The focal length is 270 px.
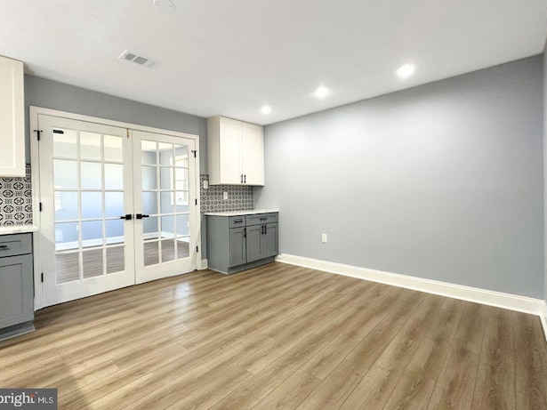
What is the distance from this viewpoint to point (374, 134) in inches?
146

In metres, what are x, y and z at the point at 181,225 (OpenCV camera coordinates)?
(-1.45, 0.32, 4.24)

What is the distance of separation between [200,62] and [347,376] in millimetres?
2976

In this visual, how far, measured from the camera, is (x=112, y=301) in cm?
316

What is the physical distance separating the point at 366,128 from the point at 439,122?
35.6 inches

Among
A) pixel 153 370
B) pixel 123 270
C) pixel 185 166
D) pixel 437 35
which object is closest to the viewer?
pixel 153 370

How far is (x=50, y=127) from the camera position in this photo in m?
3.05

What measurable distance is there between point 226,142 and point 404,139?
2.71 m

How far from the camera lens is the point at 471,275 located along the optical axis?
9.81 ft

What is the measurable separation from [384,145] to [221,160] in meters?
2.51

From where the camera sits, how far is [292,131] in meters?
4.69

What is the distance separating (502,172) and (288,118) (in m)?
3.11

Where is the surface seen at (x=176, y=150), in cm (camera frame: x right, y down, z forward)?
(-151, -85, 419)

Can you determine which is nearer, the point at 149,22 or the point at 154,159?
the point at 149,22

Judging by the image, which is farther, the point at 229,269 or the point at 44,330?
the point at 229,269

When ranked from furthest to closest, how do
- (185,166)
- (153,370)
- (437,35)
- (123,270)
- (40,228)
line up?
1. (185,166)
2. (123,270)
3. (40,228)
4. (437,35)
5. (153,370)

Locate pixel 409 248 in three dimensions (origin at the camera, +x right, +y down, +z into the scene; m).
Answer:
(1.76, 0.56, 3.44)

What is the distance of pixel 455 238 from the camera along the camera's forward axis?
10.1 feet

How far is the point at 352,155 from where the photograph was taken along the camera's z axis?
3.95 meters

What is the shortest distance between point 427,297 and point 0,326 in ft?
13.7

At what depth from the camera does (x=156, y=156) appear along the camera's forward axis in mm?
3937

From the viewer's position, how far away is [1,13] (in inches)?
75.6

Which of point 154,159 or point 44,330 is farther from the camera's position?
point 154,159
